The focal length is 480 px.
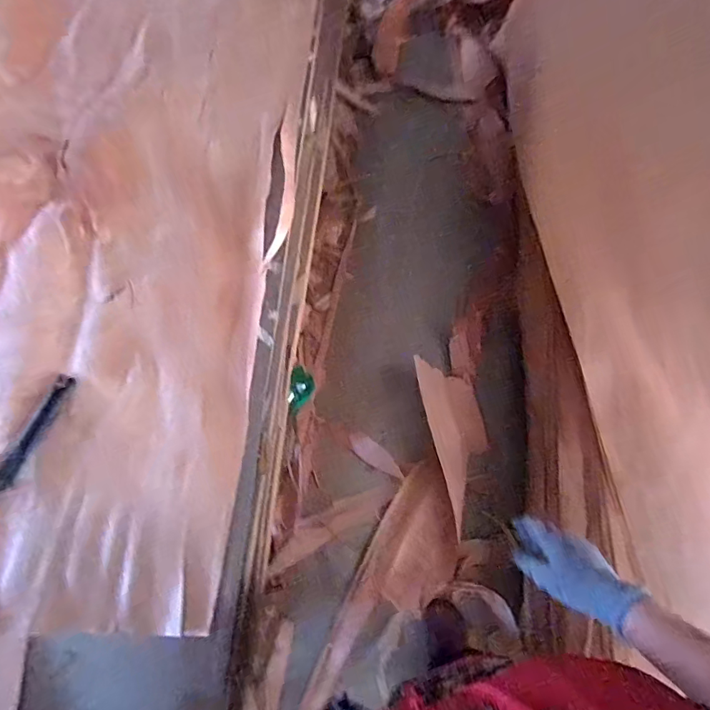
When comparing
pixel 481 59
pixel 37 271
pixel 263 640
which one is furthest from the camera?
pixel 481 59

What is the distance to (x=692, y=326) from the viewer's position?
106.1 cm

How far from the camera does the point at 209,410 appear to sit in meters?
0.607

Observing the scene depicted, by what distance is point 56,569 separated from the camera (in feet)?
1.717

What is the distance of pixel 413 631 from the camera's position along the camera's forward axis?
1135 mm

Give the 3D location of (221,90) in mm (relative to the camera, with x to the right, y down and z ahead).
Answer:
(-222, -445, 849)

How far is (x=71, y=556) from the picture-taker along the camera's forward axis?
20.85 inches

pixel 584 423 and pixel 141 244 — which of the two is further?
pixel 584 423

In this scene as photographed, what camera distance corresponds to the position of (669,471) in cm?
95.6

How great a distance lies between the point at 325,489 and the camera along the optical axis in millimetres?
1304

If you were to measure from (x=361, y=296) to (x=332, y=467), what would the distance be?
589mm

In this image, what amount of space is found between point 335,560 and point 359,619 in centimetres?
15.6

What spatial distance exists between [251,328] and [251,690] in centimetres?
92.5

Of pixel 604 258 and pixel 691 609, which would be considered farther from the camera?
pixel 604 258

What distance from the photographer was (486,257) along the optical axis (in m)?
1.519

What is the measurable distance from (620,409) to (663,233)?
0.477m

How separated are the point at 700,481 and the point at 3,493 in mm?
1186

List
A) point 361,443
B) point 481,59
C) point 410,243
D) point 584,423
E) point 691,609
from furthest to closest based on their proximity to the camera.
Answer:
1. point 481,59
2. point 410,243
3. point 361,443
4. point 584,423
5. point 691,609

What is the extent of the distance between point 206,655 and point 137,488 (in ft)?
0.656

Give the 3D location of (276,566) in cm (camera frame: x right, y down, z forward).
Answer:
(-20.3, 55.2, 122.0)

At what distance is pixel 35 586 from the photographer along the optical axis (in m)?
0.516

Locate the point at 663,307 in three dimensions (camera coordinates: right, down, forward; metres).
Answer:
(0.719, -0.110, 1.079)

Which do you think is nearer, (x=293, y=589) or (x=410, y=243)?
(x=293, y=589)
